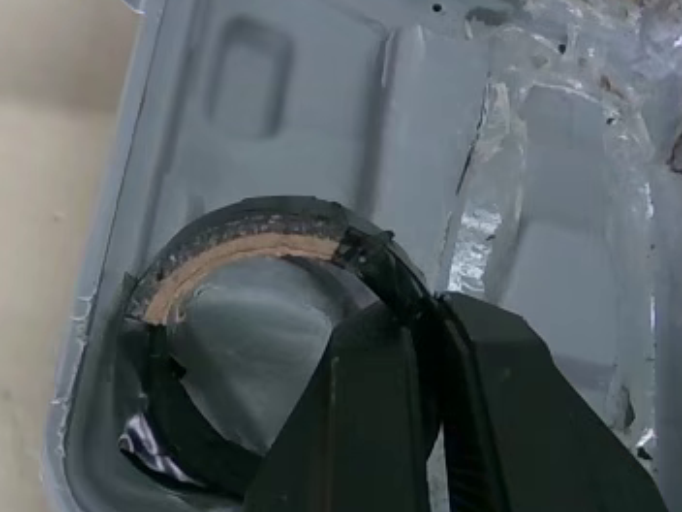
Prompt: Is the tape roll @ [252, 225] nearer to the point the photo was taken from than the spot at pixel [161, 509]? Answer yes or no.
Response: yes

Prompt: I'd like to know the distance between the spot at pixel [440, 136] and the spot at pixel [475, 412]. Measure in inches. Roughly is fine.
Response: approximately 3 inches

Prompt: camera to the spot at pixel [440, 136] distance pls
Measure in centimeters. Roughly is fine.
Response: approximately 14 centimeters

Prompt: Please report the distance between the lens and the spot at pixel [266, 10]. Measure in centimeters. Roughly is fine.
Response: approximately 15 centimeters

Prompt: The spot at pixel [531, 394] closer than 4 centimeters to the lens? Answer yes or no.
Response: no

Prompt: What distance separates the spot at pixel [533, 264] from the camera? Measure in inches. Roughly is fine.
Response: approximately 6 inches

